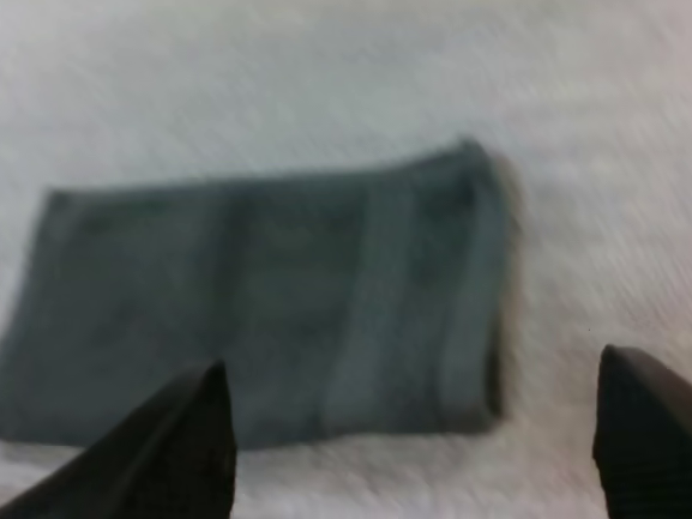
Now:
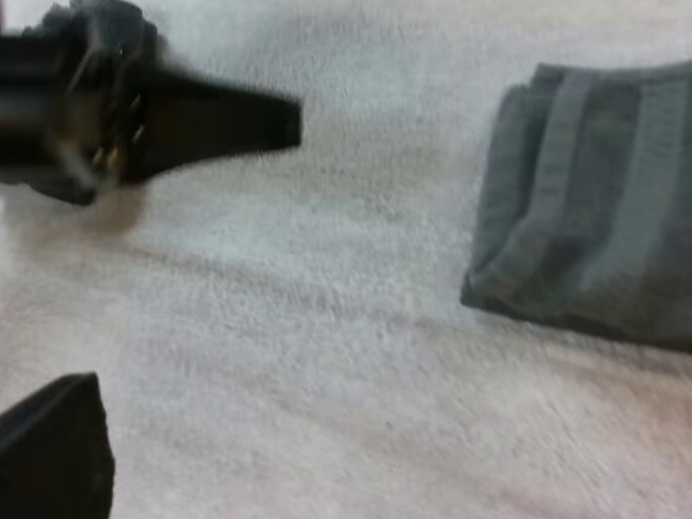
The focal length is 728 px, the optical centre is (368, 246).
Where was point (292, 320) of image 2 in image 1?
out of view
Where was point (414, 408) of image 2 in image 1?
out of view
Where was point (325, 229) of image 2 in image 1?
hidden
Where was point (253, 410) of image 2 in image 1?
out of view
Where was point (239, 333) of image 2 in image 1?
out of view
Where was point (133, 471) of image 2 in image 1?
out of view
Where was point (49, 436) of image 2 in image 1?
on the gripper
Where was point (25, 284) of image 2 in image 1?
out of view
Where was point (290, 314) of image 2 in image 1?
out of view
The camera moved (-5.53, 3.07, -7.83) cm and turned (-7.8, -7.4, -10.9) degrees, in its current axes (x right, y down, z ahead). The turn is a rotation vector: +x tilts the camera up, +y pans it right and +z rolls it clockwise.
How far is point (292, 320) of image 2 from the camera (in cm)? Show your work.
In image 1: out of view, so can't triangulate
Depth by eye ≈ 46.0 cm
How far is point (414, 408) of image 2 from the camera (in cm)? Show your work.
In image 1: out of view, so can't triangulate
Depth by eye ≈ 40.7 cm
